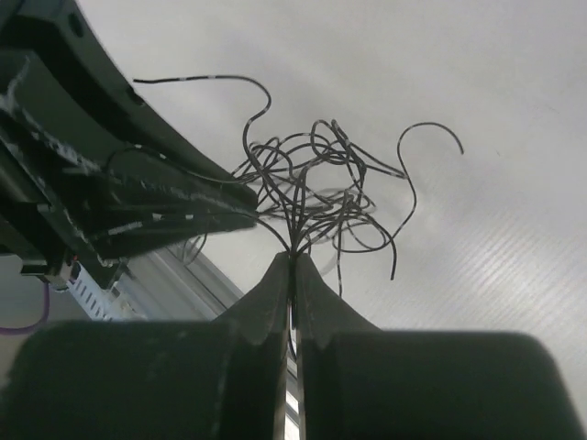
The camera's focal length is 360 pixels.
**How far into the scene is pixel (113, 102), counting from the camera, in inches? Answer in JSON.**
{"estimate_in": 5}

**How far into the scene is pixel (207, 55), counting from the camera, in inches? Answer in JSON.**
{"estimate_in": 14}

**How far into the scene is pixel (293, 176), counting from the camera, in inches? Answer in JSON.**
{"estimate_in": 13}

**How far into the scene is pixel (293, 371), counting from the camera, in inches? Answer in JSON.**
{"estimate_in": 3}

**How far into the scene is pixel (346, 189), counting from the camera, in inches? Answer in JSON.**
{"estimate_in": 12}

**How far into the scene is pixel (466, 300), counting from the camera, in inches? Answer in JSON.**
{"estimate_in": 11}

